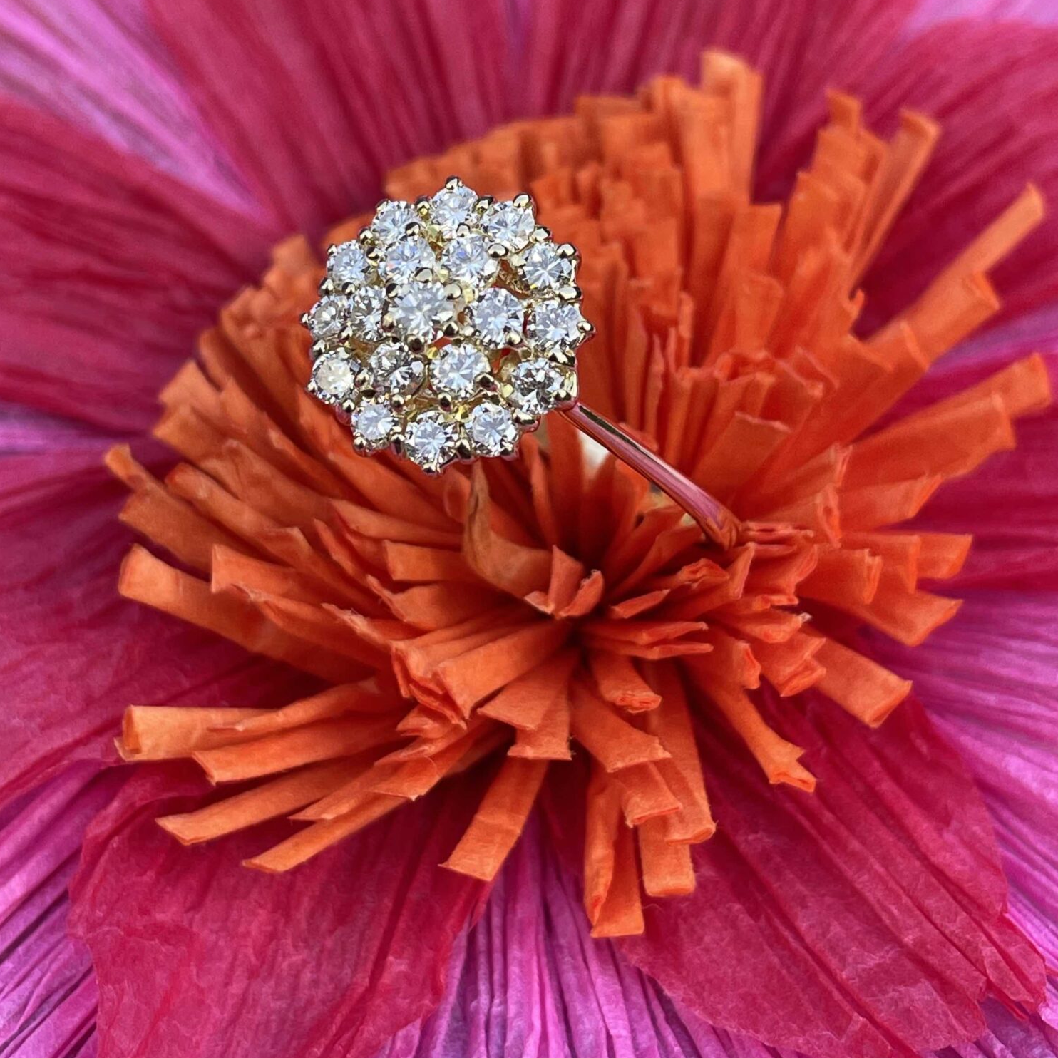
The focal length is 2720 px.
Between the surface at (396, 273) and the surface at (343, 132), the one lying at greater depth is the surface at (343, 132).
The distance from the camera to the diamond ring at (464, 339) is 13 centimetres.
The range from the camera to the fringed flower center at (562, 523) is 14 centimetres.
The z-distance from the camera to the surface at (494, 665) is 13 centimetres.
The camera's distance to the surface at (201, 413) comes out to 14 centimetres.
